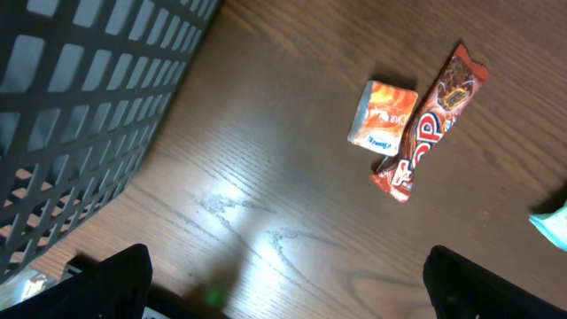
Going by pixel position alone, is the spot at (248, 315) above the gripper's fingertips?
no
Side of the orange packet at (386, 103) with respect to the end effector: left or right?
right
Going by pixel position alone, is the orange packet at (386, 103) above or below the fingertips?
above
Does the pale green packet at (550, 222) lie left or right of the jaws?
right
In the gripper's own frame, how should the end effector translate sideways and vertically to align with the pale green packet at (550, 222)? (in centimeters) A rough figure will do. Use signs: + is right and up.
(32, -15)
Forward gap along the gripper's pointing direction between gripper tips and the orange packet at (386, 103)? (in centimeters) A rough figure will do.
23
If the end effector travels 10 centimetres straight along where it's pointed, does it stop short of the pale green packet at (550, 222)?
yes
